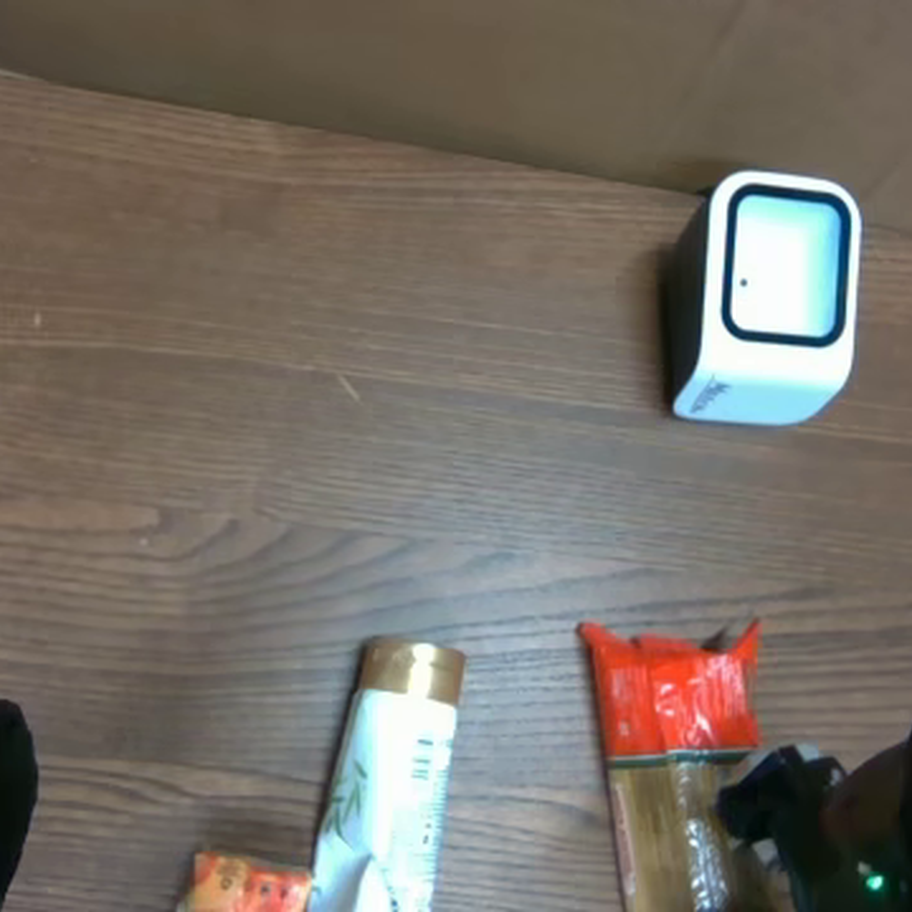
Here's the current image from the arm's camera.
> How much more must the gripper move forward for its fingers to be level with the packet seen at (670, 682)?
10.5 in.
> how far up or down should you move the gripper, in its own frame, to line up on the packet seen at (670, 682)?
The gripper should go 8.9 in down.
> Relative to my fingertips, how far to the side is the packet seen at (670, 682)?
It comes to 4.4 in right.
